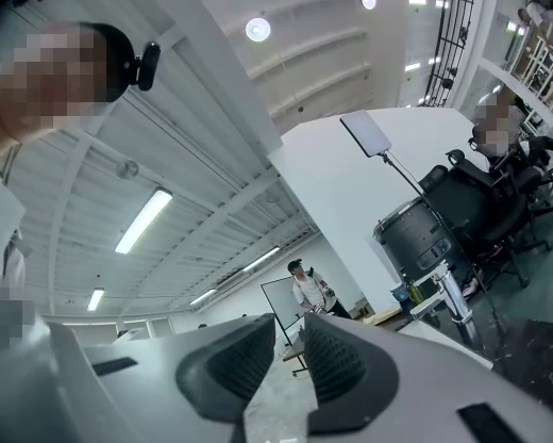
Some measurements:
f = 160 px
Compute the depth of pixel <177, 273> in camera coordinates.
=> 353.1 cm
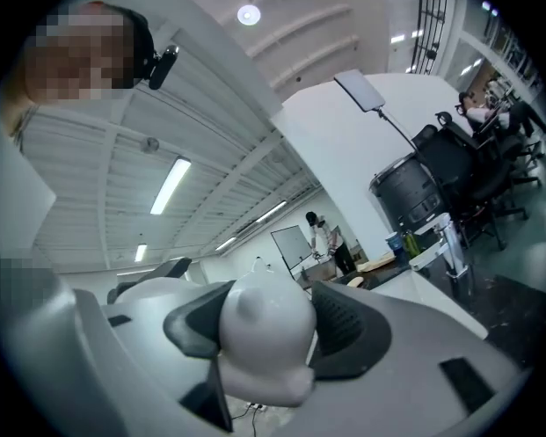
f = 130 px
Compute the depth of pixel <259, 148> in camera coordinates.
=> 216.4 cm
